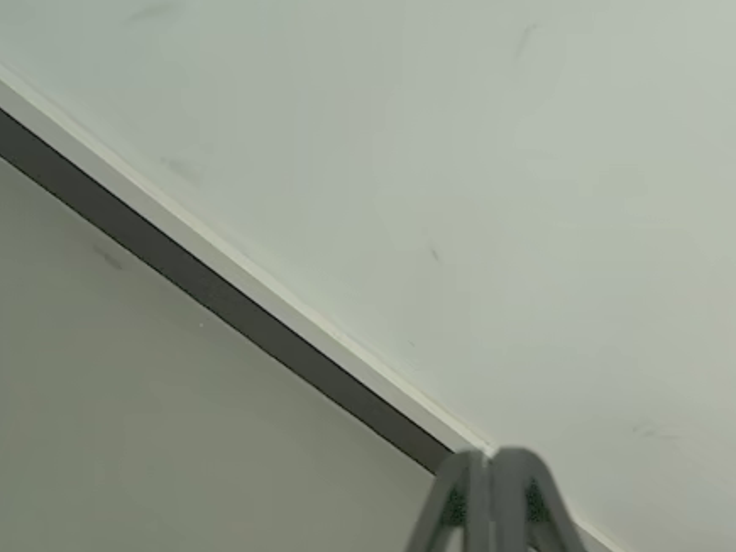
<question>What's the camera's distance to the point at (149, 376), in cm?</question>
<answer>70.0 cm.</answer>
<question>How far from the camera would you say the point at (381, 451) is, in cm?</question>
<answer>82.7 cm.</answer>
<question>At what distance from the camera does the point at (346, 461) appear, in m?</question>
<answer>0.786 m.</answer>
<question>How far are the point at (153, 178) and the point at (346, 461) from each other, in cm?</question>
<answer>30.3 cm.</answer>
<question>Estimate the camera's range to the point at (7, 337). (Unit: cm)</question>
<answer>63.7 cm.</answer>
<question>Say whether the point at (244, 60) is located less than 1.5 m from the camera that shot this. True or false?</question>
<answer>True.</answer>
